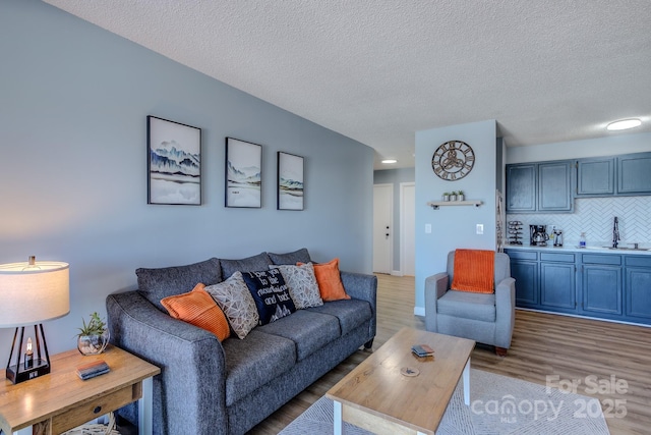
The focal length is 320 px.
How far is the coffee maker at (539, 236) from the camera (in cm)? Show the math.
Opposite edges: (538, 224), (538, 246)
Real size: about 31.1 cm
Apparent size = 246 - 224 = 22 px
Distance = focal length * real size / apparent size = 320 * 31.1 / 22 = 452.4 cm
